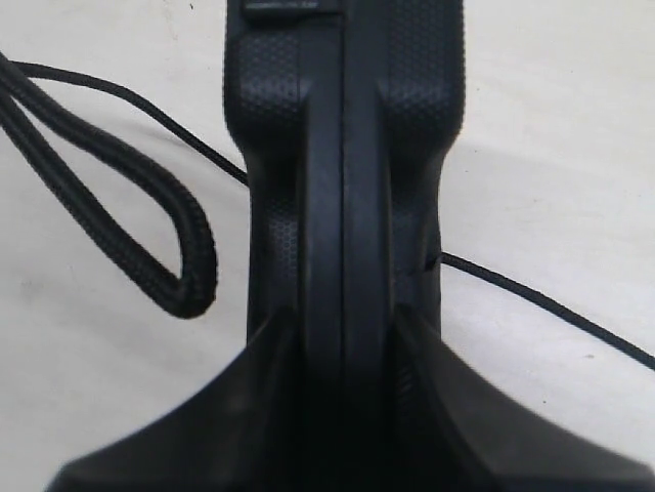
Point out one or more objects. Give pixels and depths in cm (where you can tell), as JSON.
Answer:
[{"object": "pale table", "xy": [553, 134], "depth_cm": 31.8}, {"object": "braided cord", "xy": [155, 205]}, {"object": "case", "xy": [409, 123], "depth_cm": 11.4}]

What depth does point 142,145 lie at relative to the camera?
0.364 metres

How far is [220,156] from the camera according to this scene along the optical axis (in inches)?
13.85

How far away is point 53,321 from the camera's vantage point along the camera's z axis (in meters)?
0.347

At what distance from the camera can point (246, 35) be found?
0.117 metres

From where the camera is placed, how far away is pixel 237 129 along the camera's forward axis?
0.119 metres

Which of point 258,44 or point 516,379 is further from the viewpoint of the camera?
point 516,379

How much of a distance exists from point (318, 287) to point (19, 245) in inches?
13.26

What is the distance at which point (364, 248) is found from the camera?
0.347ft

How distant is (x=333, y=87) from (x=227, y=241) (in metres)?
0.240

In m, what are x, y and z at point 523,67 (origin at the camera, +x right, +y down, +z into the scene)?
(0.128, -0.103, 0.330)

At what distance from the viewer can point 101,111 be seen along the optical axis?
37.5 centimetres

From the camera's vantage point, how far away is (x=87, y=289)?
348 mm

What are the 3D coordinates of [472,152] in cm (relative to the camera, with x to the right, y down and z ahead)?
(9.3, -4.7, 32.3)

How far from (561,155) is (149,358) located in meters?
0.291

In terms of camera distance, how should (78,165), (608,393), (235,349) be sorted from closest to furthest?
1. (608,393)
2. (235,349)
3. (78,165)

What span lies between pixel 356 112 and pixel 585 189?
248 millimetres

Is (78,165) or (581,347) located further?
(78,165)
